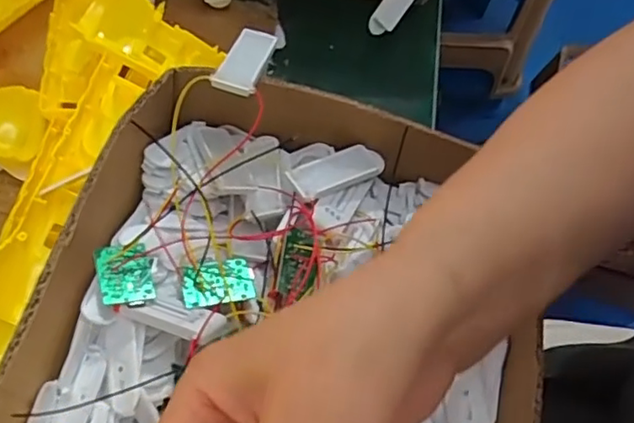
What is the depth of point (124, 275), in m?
0.301
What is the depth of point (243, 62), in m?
0.321
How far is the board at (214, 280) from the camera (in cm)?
30.4
